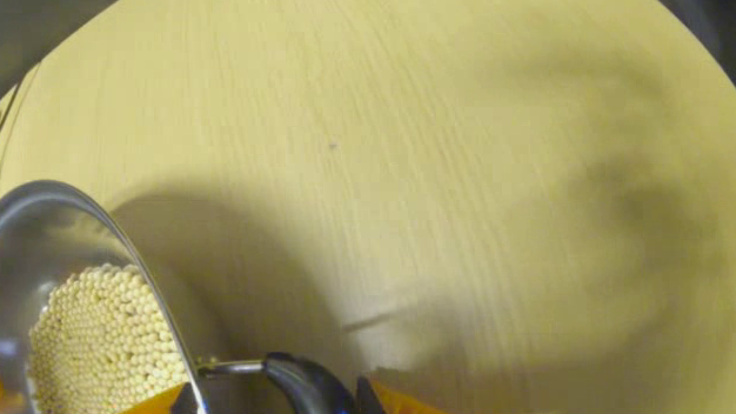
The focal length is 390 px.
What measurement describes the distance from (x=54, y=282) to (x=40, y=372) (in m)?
0.089

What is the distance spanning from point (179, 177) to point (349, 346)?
153 millimetres

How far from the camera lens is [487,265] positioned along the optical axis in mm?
157

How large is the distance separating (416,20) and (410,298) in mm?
178

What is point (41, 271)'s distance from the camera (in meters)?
0.192

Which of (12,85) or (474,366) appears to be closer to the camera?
(474,366)

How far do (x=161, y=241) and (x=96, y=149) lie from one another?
0.133m

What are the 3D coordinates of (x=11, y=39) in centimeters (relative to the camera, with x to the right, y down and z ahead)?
(-44.8, -28.6, 28.7)

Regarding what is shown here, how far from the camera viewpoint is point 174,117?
0.756 ft

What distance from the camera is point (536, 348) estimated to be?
0.459 feet

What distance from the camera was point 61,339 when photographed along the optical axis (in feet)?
0.616

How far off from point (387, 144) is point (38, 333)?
0.972ft

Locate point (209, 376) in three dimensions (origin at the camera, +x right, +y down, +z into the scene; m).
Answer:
(-0.049, 0.063, 0.103)

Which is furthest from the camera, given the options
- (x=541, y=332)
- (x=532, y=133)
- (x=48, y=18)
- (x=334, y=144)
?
(x=48, y=18)

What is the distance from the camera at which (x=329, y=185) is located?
0.185m

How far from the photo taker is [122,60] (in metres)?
0.278

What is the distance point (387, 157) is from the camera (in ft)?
0.598

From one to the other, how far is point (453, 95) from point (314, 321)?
14.3 centimetres

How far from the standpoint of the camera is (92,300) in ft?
0.626

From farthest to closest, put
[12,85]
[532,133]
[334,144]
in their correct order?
[12,85], [334,144], [532,133]

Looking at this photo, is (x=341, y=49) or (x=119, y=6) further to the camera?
(x=119, y=6)

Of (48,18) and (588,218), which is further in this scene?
(48,18)

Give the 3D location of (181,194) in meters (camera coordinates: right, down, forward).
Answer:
(-0.111, -0.010, 0.207)
